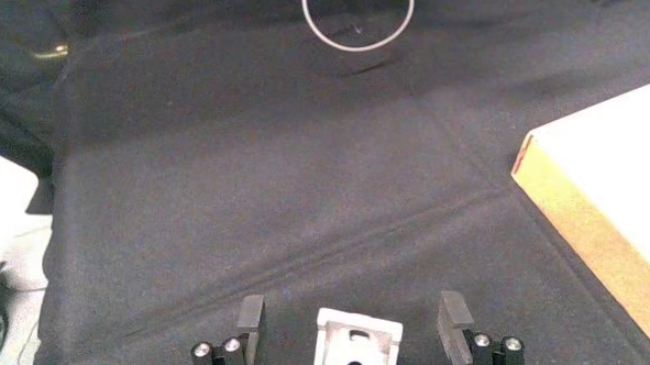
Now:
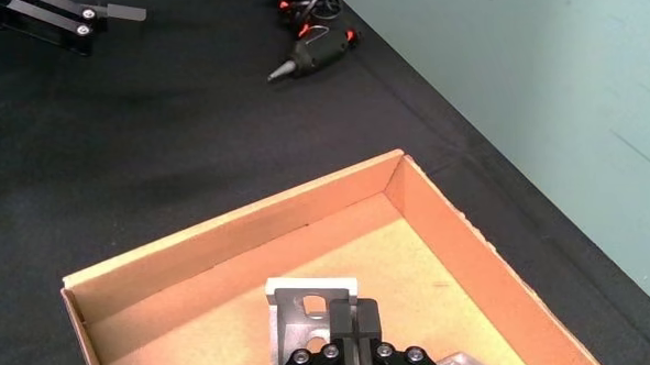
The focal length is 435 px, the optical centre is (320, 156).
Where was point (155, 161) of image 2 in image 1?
[519, 68]
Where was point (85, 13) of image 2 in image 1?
out of view
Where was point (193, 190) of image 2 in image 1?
[560, 89]
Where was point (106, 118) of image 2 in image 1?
[467, 39]
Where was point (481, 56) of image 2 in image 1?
out of view
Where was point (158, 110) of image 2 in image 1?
[505, 30]
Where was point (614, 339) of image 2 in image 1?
out of view
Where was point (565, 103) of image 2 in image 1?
out of view
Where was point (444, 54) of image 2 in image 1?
out of view
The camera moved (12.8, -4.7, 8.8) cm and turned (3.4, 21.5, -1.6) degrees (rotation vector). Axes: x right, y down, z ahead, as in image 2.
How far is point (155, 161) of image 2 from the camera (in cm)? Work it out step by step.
In image 1: (519, 68)
Lens distortion: small
Without the rotation = (519, 68) rotated by (-3.4, -21.5, 1.6) degrees = (344, 104)
Disparity in x = 344 - 155 = 189 px
Pixels from centre = 344 - 320 = 24 px
Depth = (focal length · move right - pixels from centre · move ahead) / disparity = (435 · 12.8 - 24 · 8.8) / 189 = (5568 - 211.2) / 189 = 5356.8 / 189 = 28.3 cm
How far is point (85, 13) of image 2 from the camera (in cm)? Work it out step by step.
In image 1: out of view, so can't triangulate
Depth ≈ 20.8 cm
